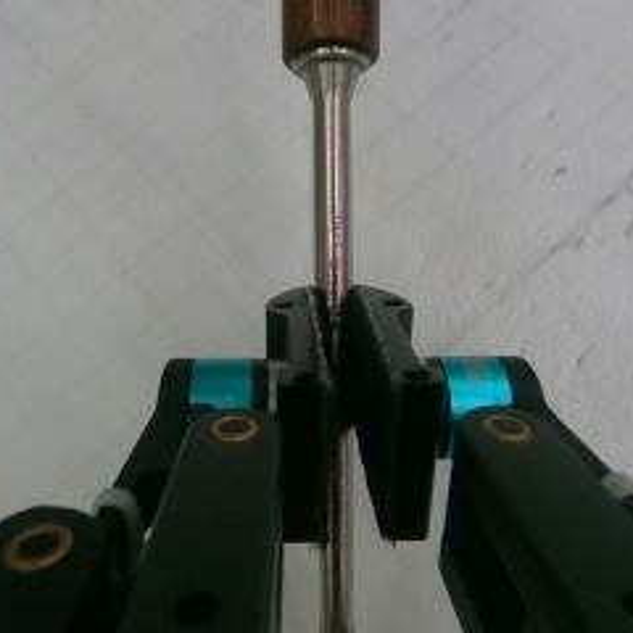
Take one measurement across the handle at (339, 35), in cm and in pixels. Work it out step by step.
Real size ≈ 1.5 cm
Opposite edges: (283, 35), (378, 35)
Apparent size = 378 - 283 = 95 px
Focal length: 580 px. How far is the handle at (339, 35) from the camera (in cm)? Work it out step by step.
Depth = focal length · real size / apparent size = 580 · 1.5 / 95 = 9.2 cm
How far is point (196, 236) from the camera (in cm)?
17.0
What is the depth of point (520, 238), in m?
0.154
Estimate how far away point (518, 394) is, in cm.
7.4
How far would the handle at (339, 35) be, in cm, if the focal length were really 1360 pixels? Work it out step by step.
Depth = focal length · real size / apparent size = 1360 · 1.5 / 95 = 21.5 cm
